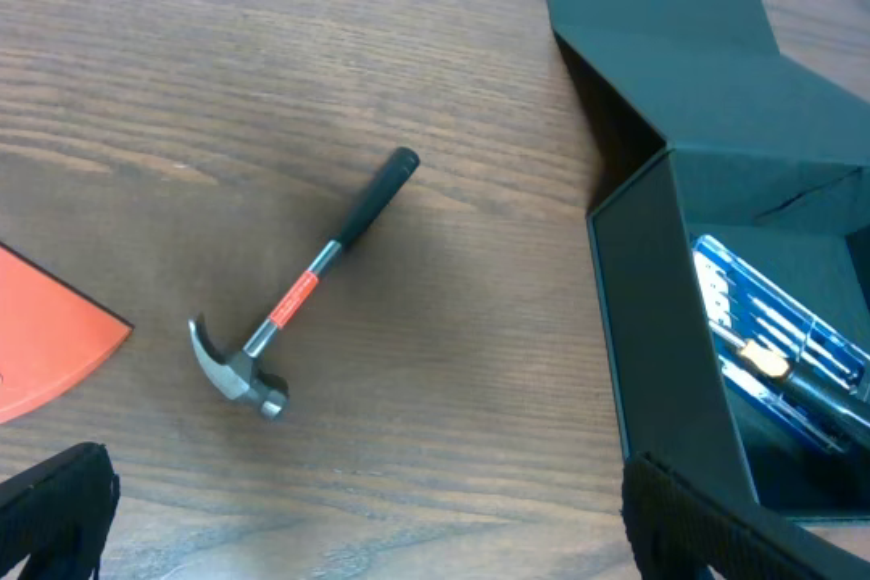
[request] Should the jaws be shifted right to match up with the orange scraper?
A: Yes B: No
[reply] B
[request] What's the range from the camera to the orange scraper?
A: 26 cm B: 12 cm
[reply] A
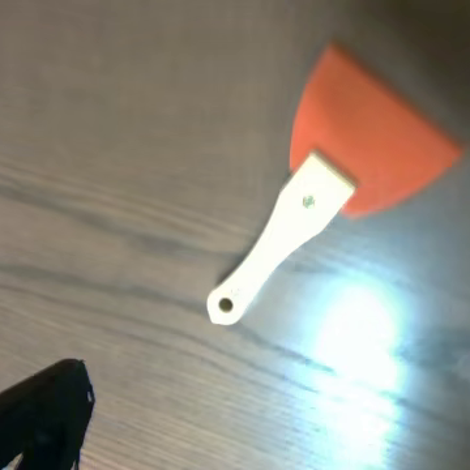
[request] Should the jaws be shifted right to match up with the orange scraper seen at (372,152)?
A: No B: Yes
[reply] B
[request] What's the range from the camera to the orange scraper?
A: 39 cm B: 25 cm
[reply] B
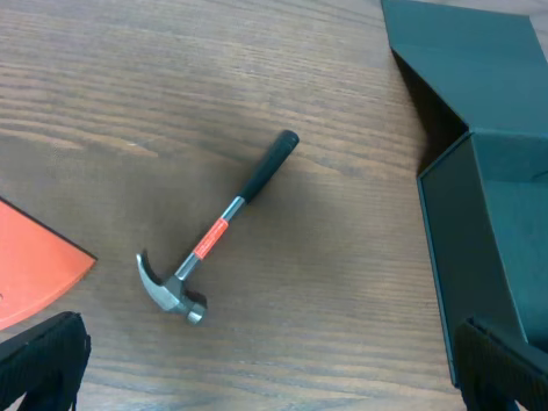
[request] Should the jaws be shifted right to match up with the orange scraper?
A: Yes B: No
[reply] B
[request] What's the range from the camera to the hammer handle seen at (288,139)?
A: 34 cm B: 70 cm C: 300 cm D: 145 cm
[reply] A
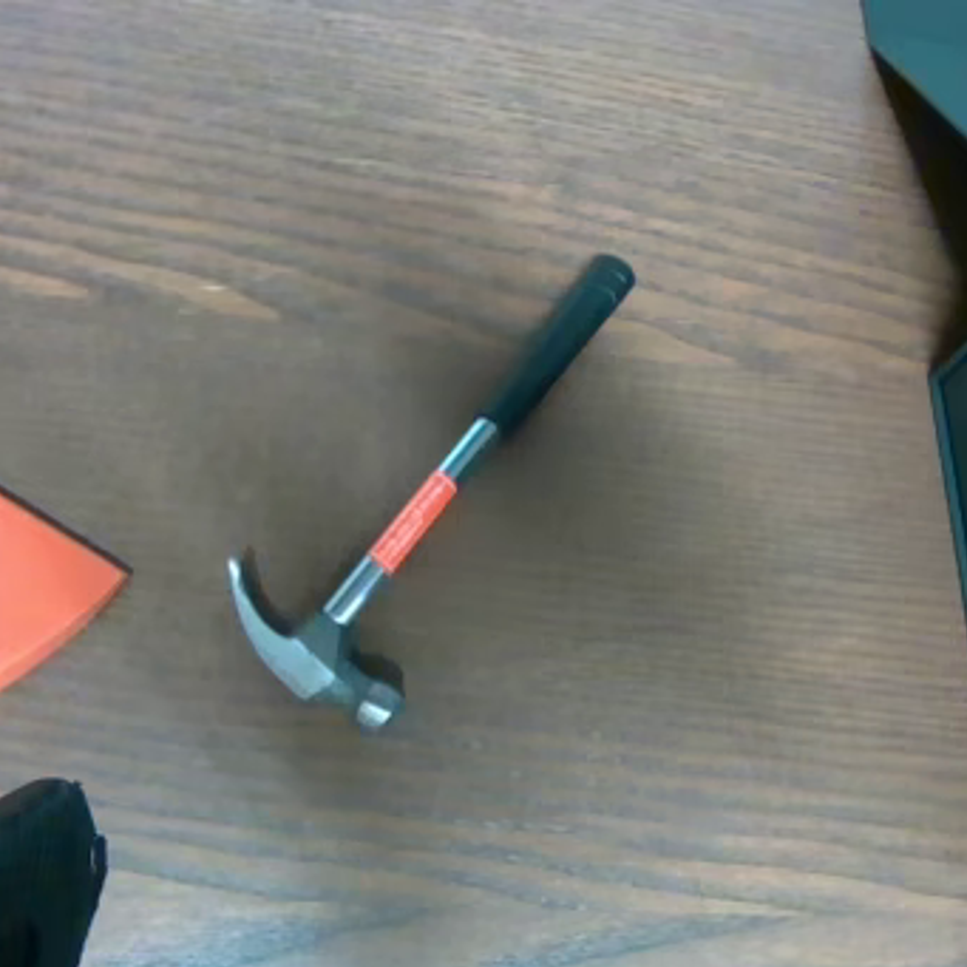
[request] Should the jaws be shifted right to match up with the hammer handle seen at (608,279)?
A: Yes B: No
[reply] A
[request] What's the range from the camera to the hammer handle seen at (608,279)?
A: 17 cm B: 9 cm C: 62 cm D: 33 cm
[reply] D
